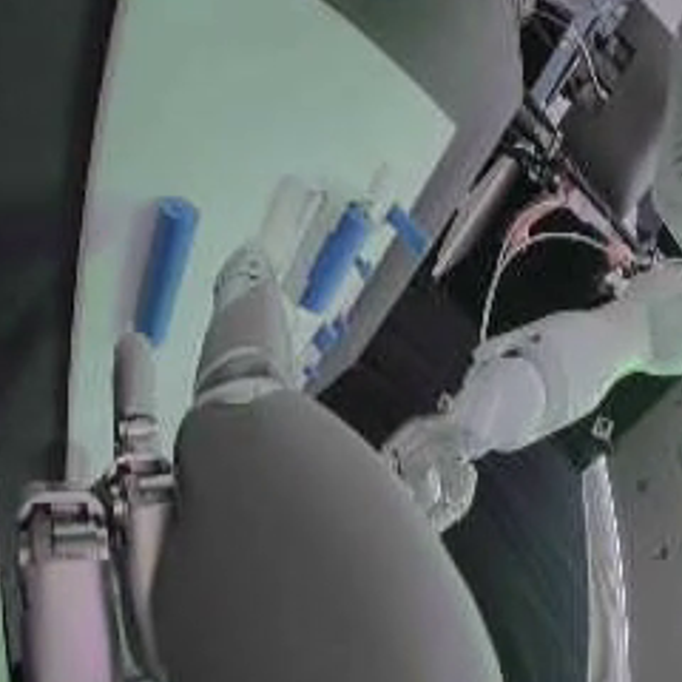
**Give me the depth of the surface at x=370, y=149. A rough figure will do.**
I'd say 10 inches.

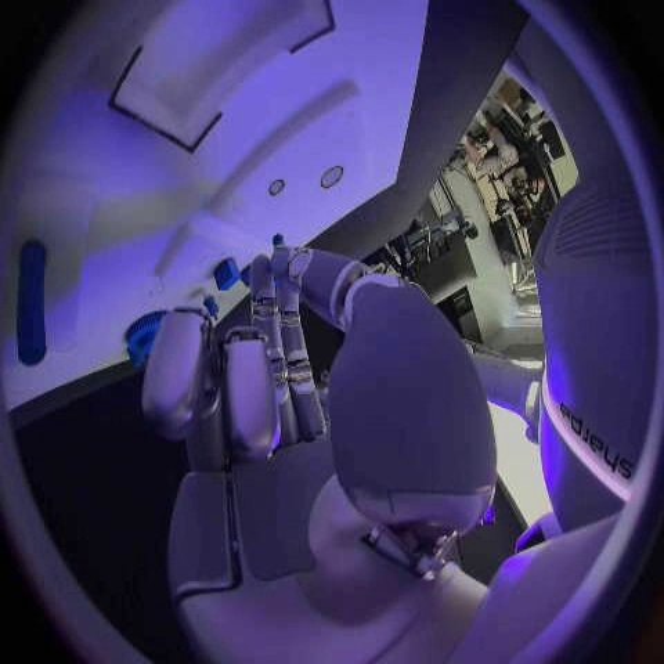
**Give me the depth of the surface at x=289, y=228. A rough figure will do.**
I'd say 7 inches.

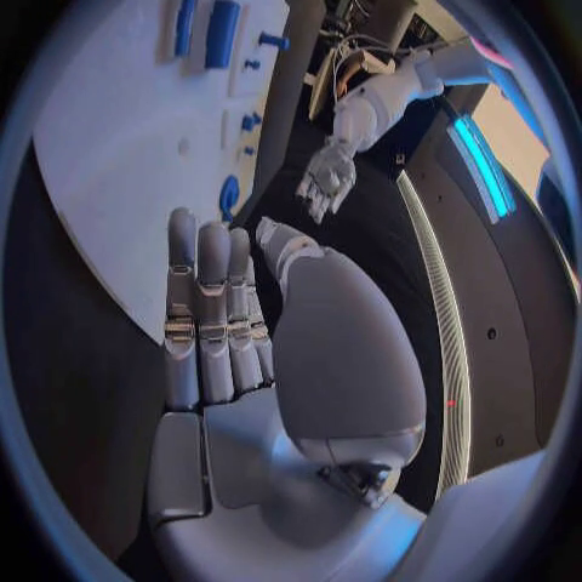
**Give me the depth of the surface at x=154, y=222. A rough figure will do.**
I'd say 5 inches.

